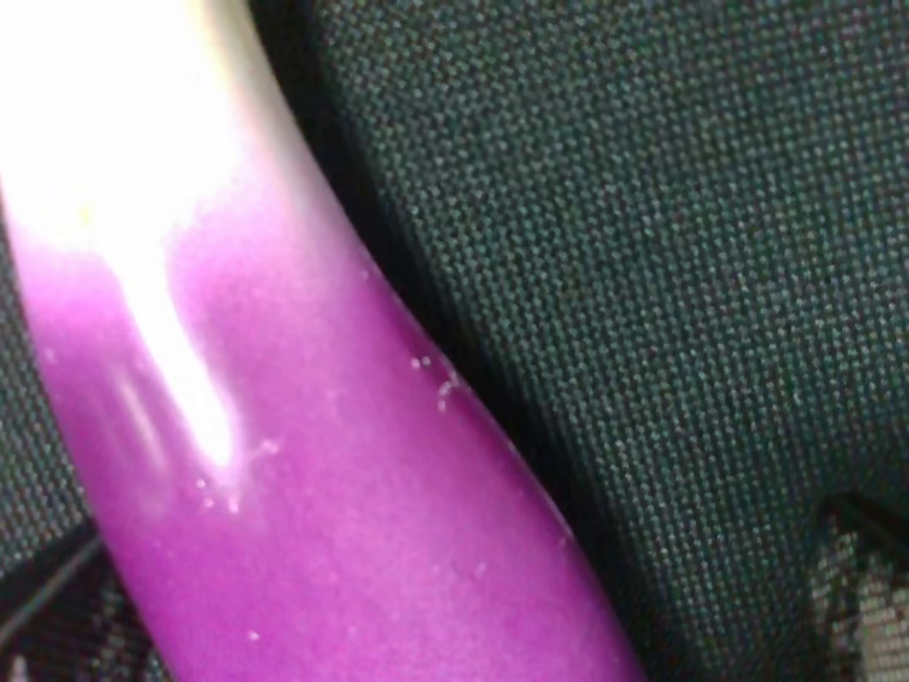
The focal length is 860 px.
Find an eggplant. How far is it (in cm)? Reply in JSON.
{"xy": [317, 512], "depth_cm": 9.0}
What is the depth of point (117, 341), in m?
0.092
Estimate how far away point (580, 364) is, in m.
0.132
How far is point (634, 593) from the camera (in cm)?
14.0
